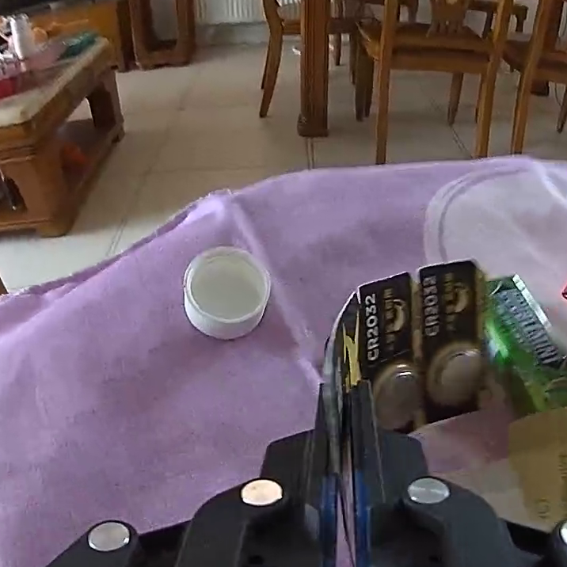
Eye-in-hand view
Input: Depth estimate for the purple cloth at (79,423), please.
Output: 16.2cm.
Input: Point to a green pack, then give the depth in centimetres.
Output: (538,359), 17.4cm
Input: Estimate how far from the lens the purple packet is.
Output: No purple packet visible.
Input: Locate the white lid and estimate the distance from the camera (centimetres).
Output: (227,294), 20.1cm
